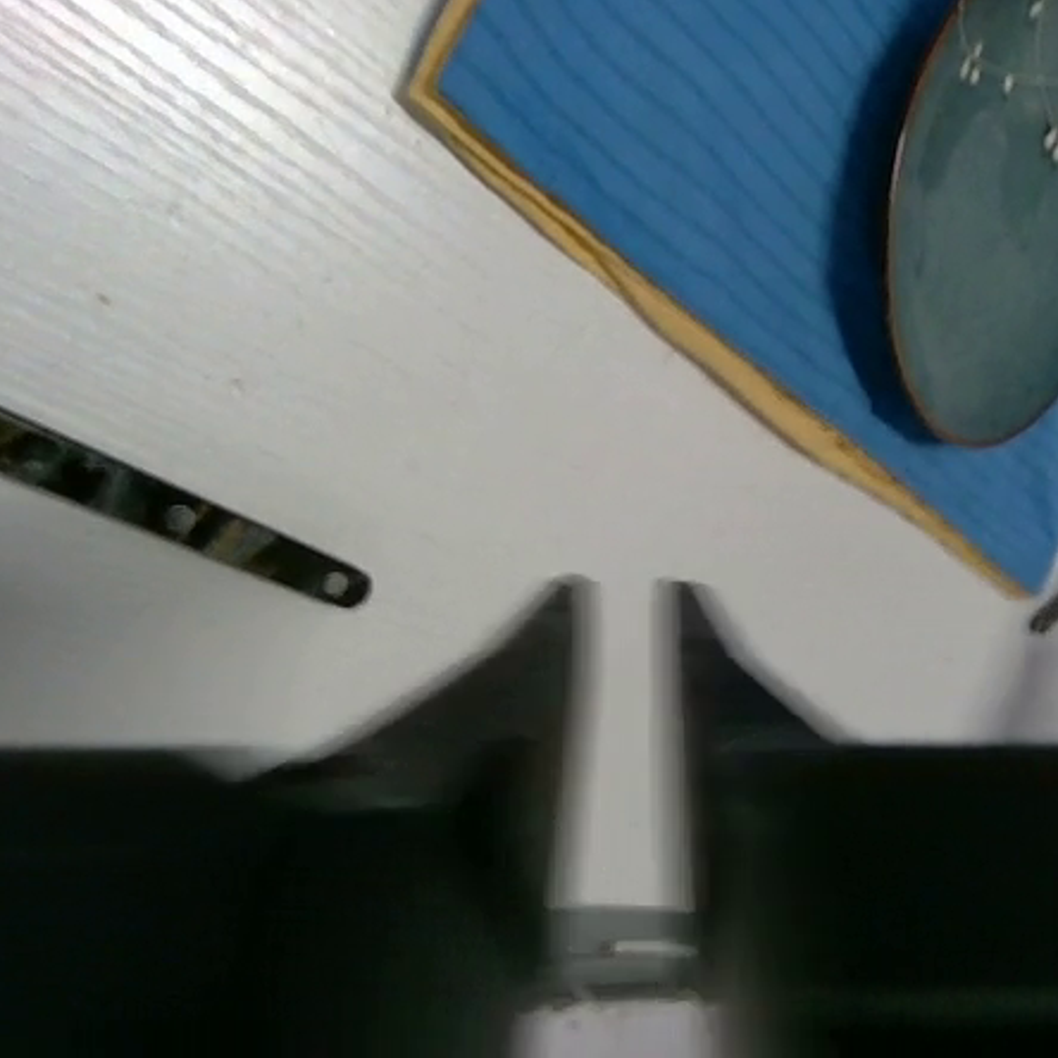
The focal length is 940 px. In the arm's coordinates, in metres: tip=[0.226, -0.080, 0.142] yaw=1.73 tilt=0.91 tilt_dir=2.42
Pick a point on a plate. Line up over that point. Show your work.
Plate: at (1018, 165)
Spot straight below the gripper: (279, 434)
Offset right in the image: about 0.340 m
Offset up in the image: about 0.061 m
Image right, in the arm's axes = (cos(yaw), sin(yaw)) = (cos(1.73), sin(1.73)) = (-0.159, 0.987)
Image up, in the arm's axes = (-sin(yaw), cos(yaw)) = (-0.987, -0.159)
Move = offset right * image right + offset up * image up = 0.340 * (-0.159, 0.987) + 0.061 * (-0.987, -0.159) = (-0.114, 0.326) m
New position = tip + move = (0.226, -0.080) + (-0.114, 0.326) = (0.112, 0.246) m
Distance to move = sqrt((-0.114)^2 + 0.326^2) = 0.345 m
Lined up before moving (within 0.02 m)? 0.345 >= 0.02, so no
